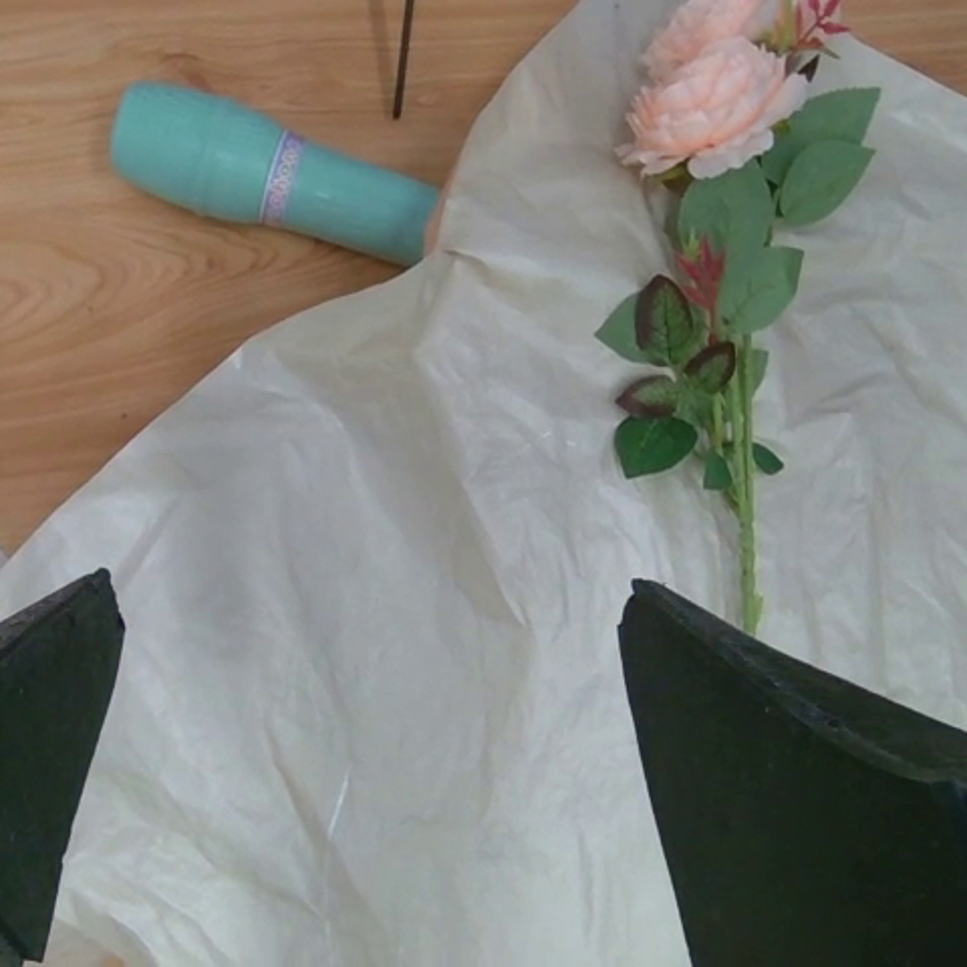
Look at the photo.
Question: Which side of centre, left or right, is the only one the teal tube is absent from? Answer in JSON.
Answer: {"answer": "right"}

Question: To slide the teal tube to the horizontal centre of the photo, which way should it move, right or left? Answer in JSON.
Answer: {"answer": "right"}

